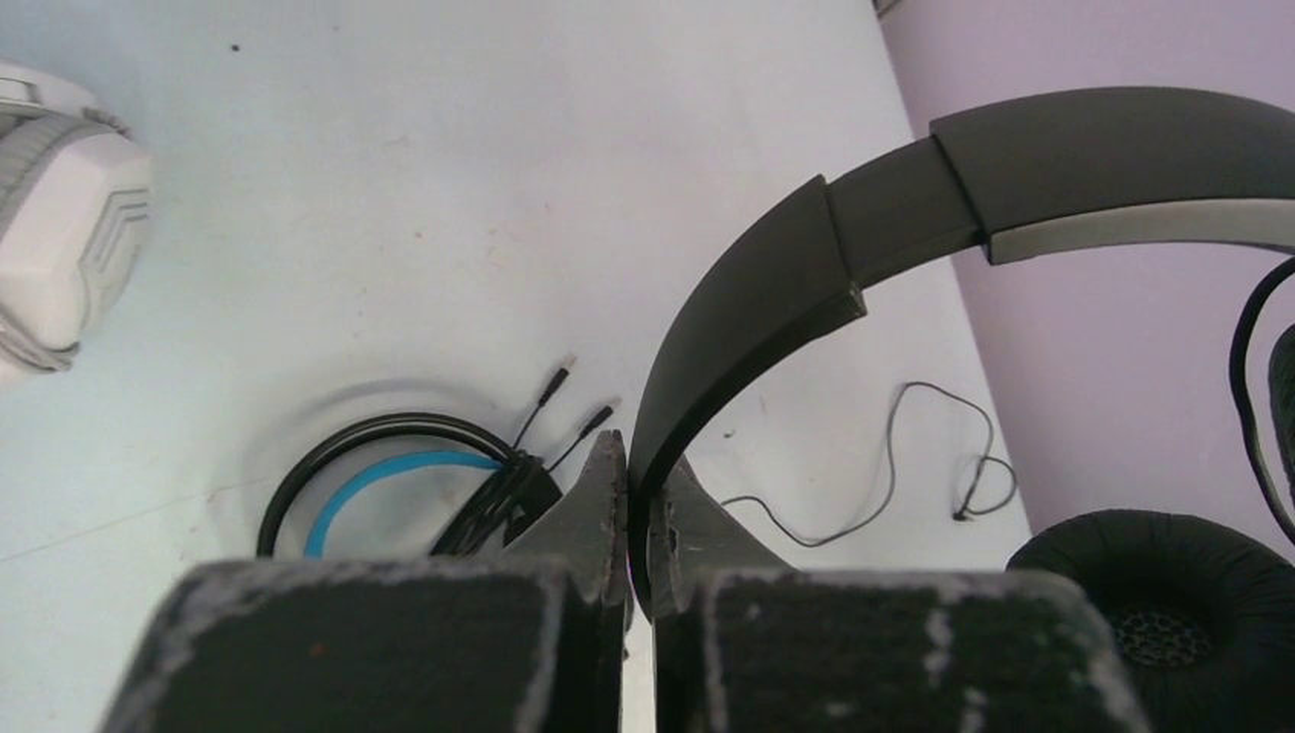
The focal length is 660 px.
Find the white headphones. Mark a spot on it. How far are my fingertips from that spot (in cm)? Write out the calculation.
Where the fingertips would meet: pixel (641, 446), depth ≈ 14.9 cm
White headphones: pixel (74, 167), depth ≈ 30.5 cm
Ahead = object depth - fingertip depth = 30.5 - 14.9 = 15.6 cm
Right of the fingertips ≈ -26.9 cm
Down from the fingertips ≈ -11.2 cm
Total distance = sqrt(ahead^2 + right^2 + down^2) = sqrt(15.6^2 + (-26.9)^2 + (-11.2)^2) = 33.1 cm
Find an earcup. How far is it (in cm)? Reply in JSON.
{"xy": [1188, 587], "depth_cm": 15.5}
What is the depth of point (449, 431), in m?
0.430
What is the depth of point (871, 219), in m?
0.077
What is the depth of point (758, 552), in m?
0.081
